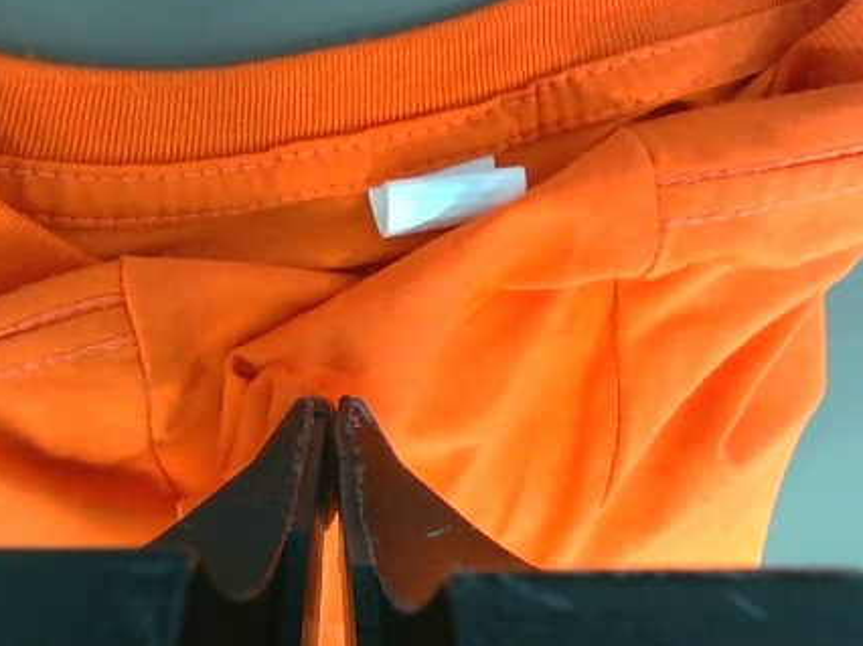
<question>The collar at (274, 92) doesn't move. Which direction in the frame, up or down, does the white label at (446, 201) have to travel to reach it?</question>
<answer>up</answer>
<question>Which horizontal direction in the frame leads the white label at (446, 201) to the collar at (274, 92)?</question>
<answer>left</answer>
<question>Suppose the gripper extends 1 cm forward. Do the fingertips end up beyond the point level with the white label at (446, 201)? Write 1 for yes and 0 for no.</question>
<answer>0</answer>
